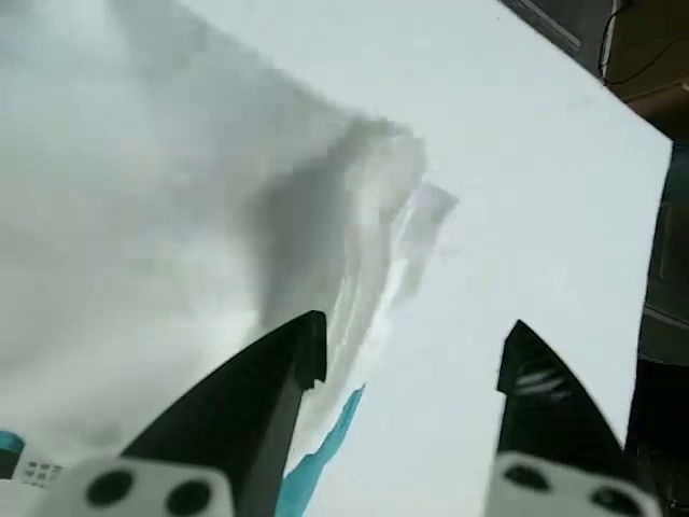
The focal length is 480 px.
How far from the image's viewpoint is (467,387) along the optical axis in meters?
0.279

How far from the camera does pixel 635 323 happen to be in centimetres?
35.9

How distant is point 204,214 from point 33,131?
0.221 feet

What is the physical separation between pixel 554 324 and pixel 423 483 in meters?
0.133

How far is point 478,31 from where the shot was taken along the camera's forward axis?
290mm

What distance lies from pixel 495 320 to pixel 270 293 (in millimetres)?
144

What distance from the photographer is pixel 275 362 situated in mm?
108

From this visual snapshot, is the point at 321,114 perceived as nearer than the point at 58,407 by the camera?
No

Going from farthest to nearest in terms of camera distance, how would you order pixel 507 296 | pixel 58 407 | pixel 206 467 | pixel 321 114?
pixel 507 296, pixel 321 114, pixel 58 407, pixel 206 467

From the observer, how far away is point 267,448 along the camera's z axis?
89 mm

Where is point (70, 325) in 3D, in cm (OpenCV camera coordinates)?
(-10.7, 2.5, 18.3)

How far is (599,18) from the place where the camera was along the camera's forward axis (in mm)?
1370

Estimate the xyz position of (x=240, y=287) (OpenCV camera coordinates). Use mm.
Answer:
(-51, 12, 213)

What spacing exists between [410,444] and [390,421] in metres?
0.019

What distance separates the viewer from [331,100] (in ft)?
0.790

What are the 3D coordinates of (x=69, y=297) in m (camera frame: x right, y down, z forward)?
(-0.108, 0.015, 0.184)

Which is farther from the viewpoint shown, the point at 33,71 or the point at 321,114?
the point at 321,114

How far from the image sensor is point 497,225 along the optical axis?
29.4 cm

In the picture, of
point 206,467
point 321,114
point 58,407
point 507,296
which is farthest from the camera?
point 507,296

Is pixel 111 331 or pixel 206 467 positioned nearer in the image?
pixel 206 467

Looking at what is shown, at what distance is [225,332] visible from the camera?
20.8cm

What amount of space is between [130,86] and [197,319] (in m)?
0.098
